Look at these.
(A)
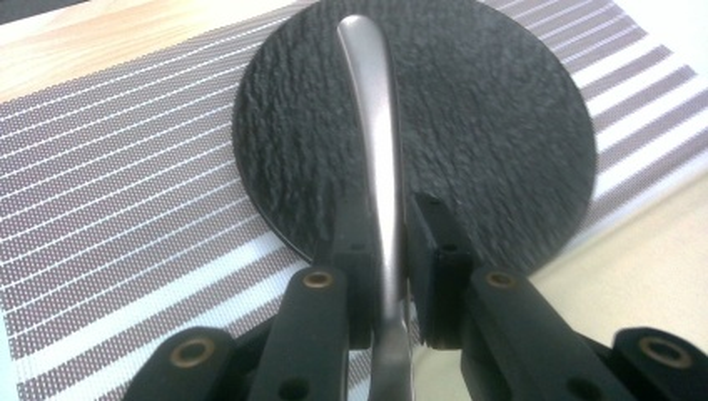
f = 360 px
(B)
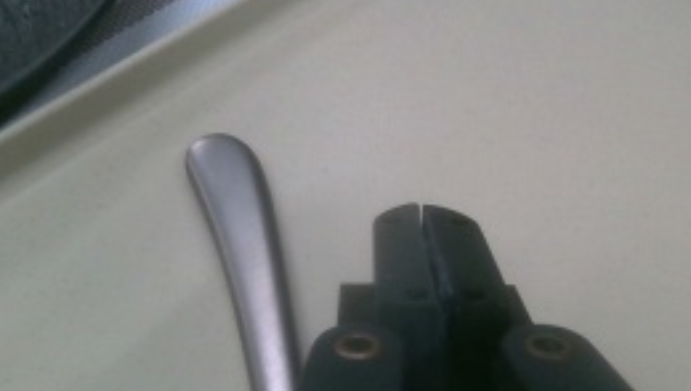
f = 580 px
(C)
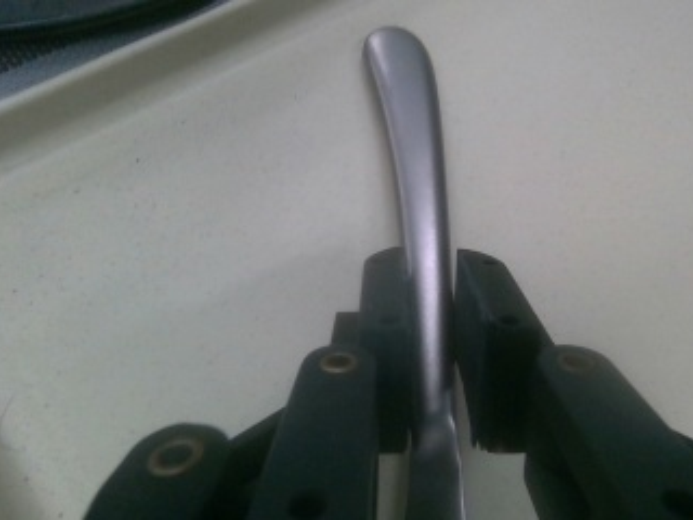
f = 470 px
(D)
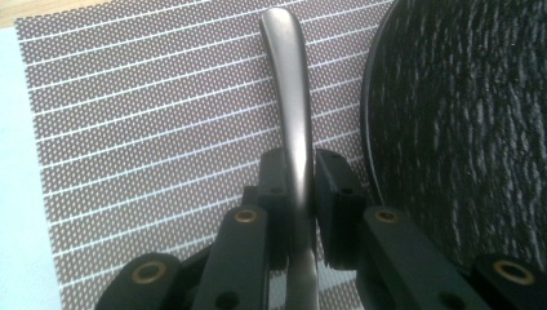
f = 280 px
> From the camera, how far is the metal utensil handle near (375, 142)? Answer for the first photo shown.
0.10 meters
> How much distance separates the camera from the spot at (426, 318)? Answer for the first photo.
0.08 meters
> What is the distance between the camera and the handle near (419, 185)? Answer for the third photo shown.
0.10 meters
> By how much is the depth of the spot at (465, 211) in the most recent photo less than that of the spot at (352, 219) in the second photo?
0.03 meters
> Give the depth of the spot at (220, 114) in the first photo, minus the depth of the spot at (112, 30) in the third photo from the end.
0.05 meters
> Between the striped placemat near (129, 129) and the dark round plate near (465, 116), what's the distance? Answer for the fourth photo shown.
0.15 meters
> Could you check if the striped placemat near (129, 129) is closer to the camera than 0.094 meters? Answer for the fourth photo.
no
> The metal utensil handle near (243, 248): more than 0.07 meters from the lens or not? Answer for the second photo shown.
yes
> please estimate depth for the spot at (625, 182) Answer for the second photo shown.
0.17 meters
